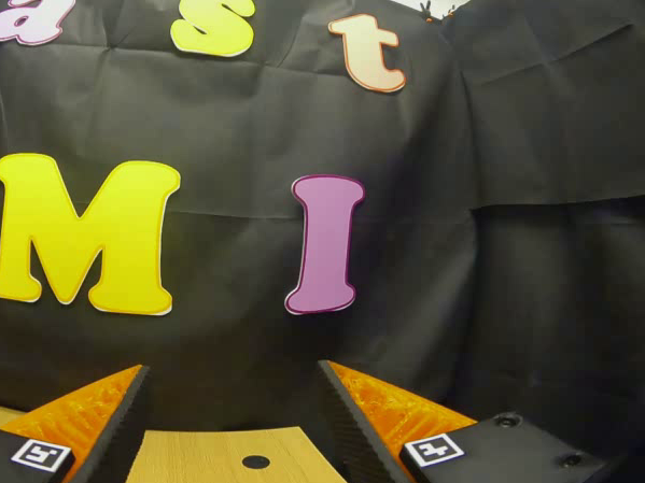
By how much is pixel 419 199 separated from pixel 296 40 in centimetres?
52.1

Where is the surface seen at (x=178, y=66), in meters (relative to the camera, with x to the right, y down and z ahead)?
(-0.267, -0.399, 0.561)

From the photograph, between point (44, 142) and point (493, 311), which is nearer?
point (44, 142)

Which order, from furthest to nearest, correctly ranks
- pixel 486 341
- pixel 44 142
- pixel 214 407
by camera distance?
1. pixel 486 341
2. pixel 214 407
3. pixel 44 142

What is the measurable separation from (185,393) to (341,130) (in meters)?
0.70

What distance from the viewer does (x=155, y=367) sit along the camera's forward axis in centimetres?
55.1

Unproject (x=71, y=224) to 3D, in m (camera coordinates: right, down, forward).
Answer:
(-0.418, -0.027, 0.470)

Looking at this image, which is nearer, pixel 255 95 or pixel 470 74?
pixel 255 95

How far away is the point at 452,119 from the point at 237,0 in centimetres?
66.9

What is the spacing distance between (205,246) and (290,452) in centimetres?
54.6

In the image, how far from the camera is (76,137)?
1.543 feet

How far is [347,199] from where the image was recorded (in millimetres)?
704

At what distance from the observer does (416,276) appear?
2.566ft

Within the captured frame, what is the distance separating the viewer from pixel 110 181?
501 mm

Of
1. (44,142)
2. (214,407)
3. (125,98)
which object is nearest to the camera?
(44,142)

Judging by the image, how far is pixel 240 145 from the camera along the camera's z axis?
2.010 feet

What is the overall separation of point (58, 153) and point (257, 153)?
1.236 ft

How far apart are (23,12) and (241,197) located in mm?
709

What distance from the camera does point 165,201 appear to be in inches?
21.48

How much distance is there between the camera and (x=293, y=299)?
2.143ft

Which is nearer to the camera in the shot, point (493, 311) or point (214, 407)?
point (214, 407)

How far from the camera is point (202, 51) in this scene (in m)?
0.59

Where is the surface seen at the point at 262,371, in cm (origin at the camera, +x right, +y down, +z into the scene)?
(-10.8, 30.3, 65.5)
